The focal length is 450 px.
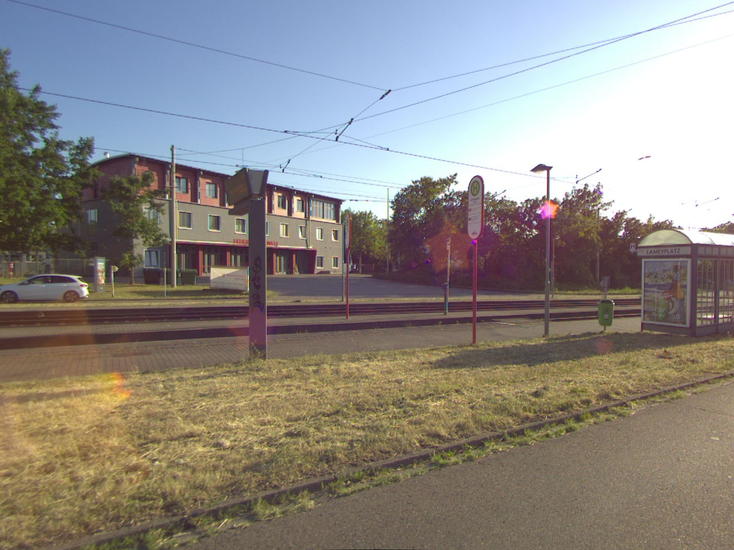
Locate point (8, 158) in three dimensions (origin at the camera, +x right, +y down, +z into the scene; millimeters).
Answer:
(-24648, -7696, 31646)

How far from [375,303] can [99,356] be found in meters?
16.3

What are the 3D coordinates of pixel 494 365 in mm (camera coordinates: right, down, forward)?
(2101, 1440, 7395)

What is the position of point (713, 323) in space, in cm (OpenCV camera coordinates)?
(1037, 138, 1330)

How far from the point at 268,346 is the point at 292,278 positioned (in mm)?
39256

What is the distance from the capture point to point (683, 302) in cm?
1251

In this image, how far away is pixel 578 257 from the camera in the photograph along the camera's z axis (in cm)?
5823

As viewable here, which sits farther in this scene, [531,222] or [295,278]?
[531,222]

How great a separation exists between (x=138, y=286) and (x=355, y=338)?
91.8 ft

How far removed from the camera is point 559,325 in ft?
45.7

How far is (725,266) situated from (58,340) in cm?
1840

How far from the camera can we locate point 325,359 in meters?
8.05

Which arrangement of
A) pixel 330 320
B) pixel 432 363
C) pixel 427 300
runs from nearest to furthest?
pixel 432 363 → pixel 330 320 → pixel 427 300

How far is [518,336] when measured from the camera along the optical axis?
11.0m

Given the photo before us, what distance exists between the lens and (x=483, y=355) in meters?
8.63

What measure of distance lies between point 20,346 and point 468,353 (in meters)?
9.52

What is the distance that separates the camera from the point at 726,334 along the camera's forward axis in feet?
39.0

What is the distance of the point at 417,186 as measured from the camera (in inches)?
2507

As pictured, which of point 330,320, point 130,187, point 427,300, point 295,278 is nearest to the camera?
point 330,320

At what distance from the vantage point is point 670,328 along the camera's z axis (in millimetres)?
12855

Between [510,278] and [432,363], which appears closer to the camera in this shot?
[432,363]

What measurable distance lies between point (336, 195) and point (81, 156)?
43792 mm

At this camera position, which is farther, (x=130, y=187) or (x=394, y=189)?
(x=394, y=189)
